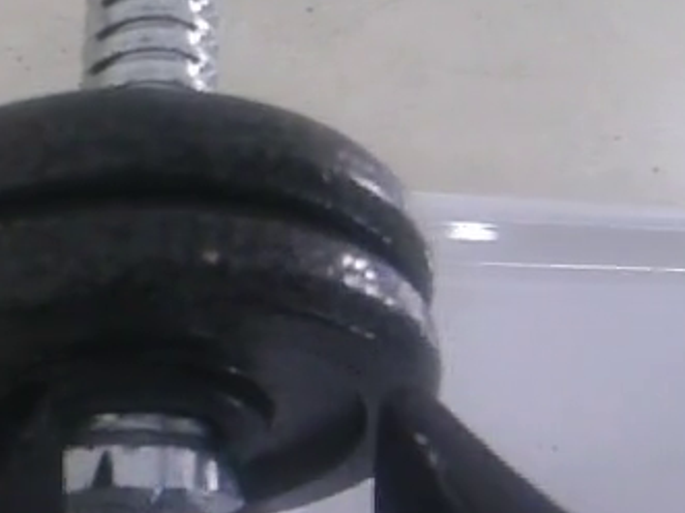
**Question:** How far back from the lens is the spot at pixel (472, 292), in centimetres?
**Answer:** Around 24.9 cm.

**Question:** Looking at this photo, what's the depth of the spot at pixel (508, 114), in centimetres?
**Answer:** Around 27.9 cm.

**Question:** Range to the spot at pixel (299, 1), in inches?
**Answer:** Around 10.3 in.

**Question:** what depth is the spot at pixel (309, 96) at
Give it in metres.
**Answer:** Around 0.251 m.

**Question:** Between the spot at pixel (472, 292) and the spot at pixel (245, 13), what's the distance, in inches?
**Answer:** Around 3.5 in.

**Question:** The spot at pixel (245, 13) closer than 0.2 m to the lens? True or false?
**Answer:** False.

